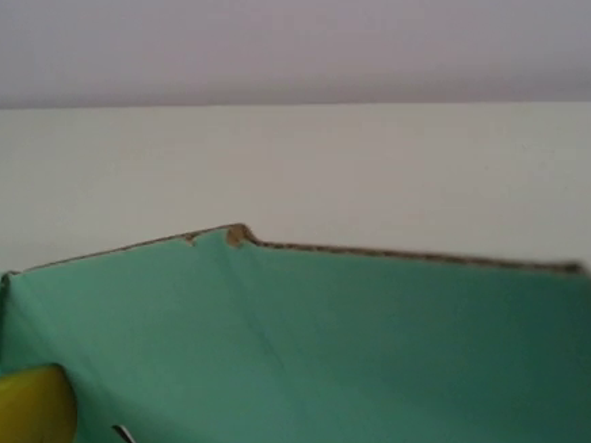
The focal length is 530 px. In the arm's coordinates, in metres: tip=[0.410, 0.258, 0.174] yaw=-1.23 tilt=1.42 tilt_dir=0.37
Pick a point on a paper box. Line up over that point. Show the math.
Paper box: at (330, 358)
Spot straight below the gripper: below the image
Offset right in the image ≈ 0.005 m
Offset up in the image ≈ -0.012 m, ignoring height (the point only appears above the landing spot because of the viewpoint)
Image right, in the arm's axes = (cos(yaw), sin(yaw)) = (cos(-1.23), sin(-1.23)) = (0.334, -0.942)
Image up, in the arm's axes = (-sin(yaw), cos(yaw)) = (0.942, 0.334)
Move = offset right * image right + offset up * image up = 0.005 * (0.334, -0.942) + (-0.012) * (0.942, 0.334) = (-0.010, -0.009) m
Goal = tip + move = (0.410, 0.258) + (-0.010, -0.009) = (0.400, 0.249) m
Length of the move = sqrt((-0.010)^2 + (-0.009)^2) = 0.013 m
Lined up to begin with (within 0.02 m)? 0.013 < 0.02, so yes
